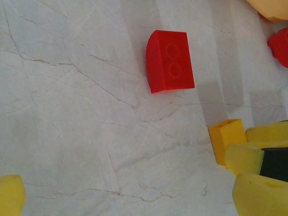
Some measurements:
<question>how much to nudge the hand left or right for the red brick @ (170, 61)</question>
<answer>Right by 3.5 centimeters</answer>
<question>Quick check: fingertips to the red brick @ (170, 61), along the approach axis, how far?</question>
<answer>10.6 centimeters</answer>
